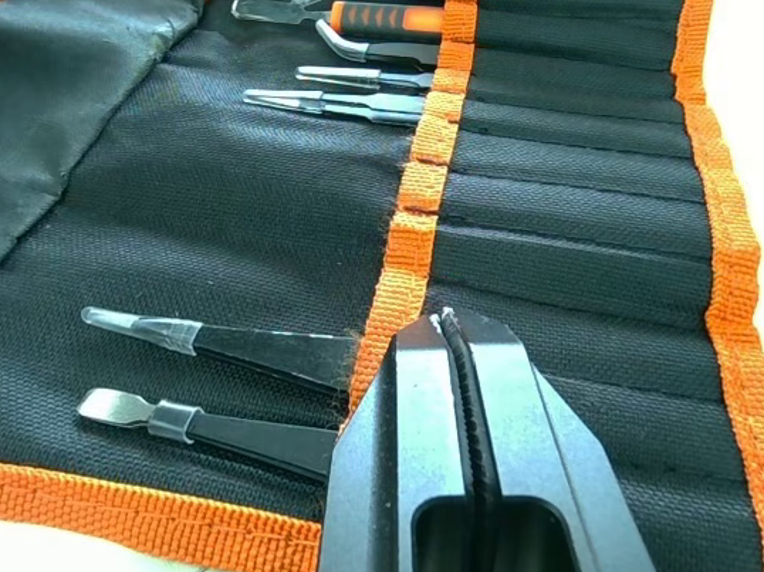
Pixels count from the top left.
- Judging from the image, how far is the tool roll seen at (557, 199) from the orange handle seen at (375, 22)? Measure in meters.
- 0.081 m
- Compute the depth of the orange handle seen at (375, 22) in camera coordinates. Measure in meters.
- 0.164 m
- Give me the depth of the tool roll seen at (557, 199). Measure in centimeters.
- 12.8 cm
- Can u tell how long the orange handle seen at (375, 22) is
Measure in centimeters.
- 3.3 cm
